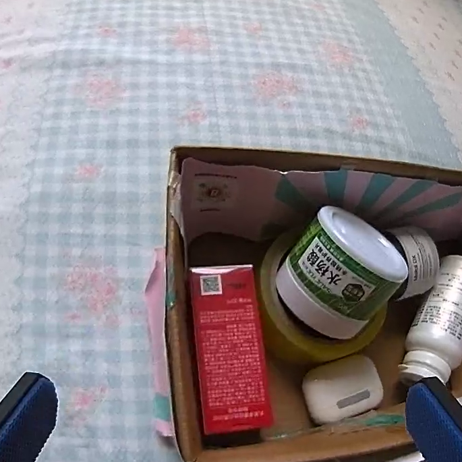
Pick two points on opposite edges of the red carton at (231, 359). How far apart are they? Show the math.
True size ≈ 10.3 cm
Edges: (221, 265), (239, 433)
Size in the image = √((239 − 221)² + (433 − 265)²) = 169 px
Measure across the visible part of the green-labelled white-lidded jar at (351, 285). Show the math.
True size ≈ 6.7 cm
Edges: (295, 242), (382, 310)
Size in the image = √((382 − 295)² + (310 − 242)²) = 110 px
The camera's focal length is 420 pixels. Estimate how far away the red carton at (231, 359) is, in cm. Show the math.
Depth = focal length × true size ÷ size in the image = 420 × 10.3 ÷ 169 = 25.6 cm
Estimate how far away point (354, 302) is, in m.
0.230
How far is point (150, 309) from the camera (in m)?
0.285
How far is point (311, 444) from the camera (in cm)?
18.9
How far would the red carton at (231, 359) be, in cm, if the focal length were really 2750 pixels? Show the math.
Depth = focal length × true size ÷ size in the image = 2750 × 10.3 ÷ 169 = 167.6 cm
